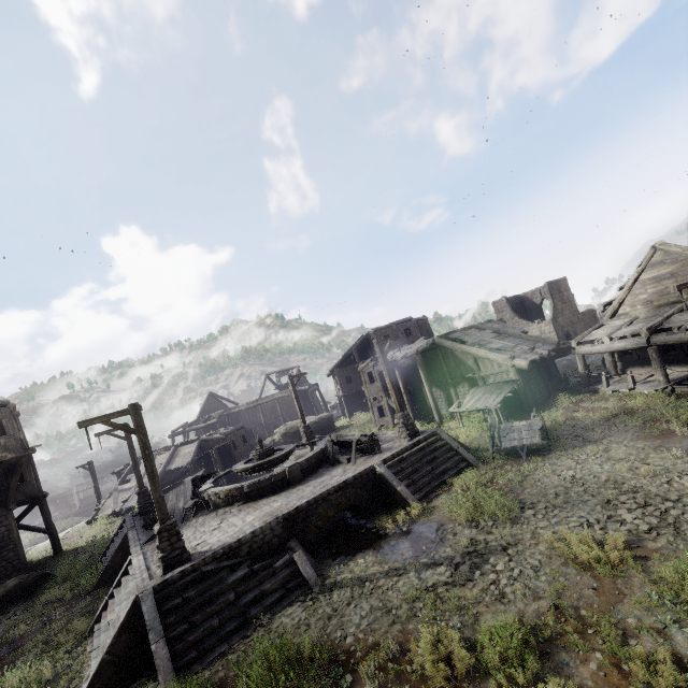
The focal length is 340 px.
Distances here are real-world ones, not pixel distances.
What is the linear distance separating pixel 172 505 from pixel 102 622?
5.32 metres

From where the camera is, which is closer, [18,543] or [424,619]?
[424,619]

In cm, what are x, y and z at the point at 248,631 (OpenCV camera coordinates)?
(-231, 697, 834)

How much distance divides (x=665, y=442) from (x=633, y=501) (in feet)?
13.7

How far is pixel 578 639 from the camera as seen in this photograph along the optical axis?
560 cm

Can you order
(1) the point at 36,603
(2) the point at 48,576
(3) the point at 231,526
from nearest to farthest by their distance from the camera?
(3) the point at 231,526 < (1) the point at 36,603 < (2) the point at 48,576

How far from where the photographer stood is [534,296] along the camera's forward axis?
42.7m

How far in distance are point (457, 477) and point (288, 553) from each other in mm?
6546

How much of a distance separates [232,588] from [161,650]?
1.86 metres

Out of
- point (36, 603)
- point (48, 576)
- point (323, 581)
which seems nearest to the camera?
point (323, 581)

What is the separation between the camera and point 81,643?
33.5ft

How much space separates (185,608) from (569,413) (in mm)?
17280

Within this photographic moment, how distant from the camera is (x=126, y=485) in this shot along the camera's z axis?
29.6m

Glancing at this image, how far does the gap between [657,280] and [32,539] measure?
5238cm

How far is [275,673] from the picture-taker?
639 cm

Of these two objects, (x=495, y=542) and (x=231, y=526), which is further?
(x=231, y=526)

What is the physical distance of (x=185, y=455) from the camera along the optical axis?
1202 inches

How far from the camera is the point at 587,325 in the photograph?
4159 cm

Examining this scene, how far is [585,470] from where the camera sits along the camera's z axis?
36.0 feet

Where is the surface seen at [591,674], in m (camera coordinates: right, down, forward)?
(3.67, 4.89, 5.09)

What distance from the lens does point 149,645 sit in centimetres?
844

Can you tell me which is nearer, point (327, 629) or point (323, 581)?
point (327, 629)

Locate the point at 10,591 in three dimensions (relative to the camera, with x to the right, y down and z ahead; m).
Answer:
(-14.98, 11.12, 15.44)
